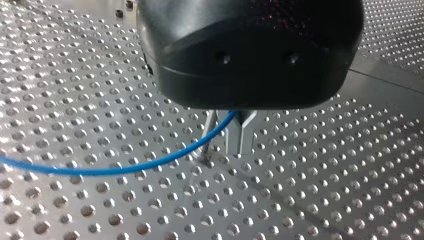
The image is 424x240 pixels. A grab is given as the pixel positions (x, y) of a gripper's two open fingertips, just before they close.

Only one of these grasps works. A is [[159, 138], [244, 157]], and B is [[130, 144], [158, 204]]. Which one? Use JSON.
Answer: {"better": "A", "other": "finger_hits_object"}

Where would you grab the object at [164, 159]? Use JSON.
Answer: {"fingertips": [[124, 202], [141, 153]]}

